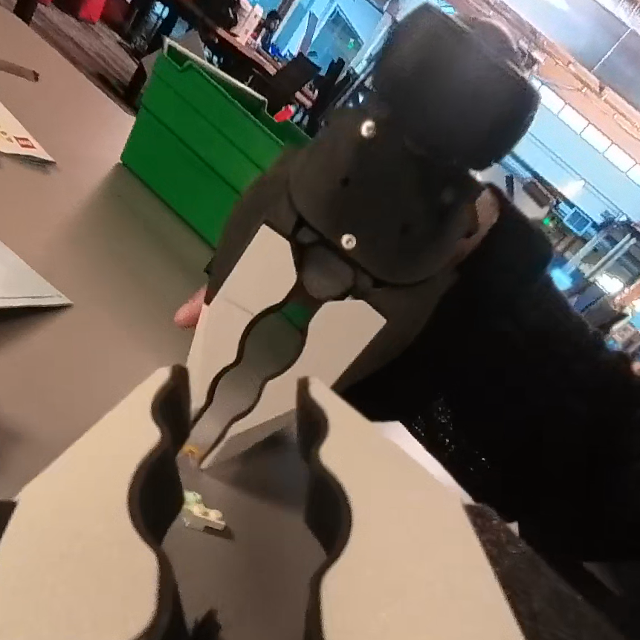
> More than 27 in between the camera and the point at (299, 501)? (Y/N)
N
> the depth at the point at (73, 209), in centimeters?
Around 40.1 cm
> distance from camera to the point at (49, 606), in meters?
Around 0.067 m
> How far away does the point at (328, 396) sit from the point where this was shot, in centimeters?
Around 12.4 cm
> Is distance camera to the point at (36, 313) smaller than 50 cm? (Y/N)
Y
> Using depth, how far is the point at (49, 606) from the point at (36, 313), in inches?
Around 9.2 in
